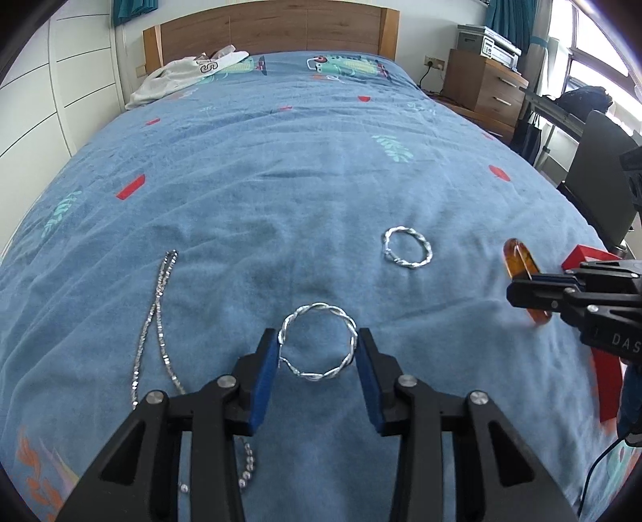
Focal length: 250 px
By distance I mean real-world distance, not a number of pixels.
The estimated distance from the spot at 158,296 to the spot at 371,382 is 14.4 cm.
The camera sees the spot at 505,296 at a depth of 15.5 cm.
From the lens, the spot at 346,472 is about 9.1 cm away.
The depth at the spot at 158,296 is 14.3 cm.
Between the spot at 371,382 and the spot at 499,295, the nearer to the camera turns out to be the spot at 371,382.
The spot at 442,83 lies at a distance from the spot at 505,296 of about 194.3 cm.
The segment joining the spot at 499,295 and the spot at 346,472 has a length of 16.5 cm.
For the spot at 380,298 versus the spot at 442,83, the deeper object is the spot at 442,83.
